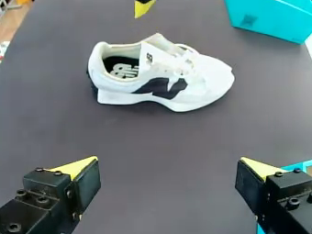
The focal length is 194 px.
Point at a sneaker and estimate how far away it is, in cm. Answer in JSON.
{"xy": [156, 76], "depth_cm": 31.9}
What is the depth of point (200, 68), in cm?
35.4
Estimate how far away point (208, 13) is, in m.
0.546
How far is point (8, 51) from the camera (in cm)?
38.3
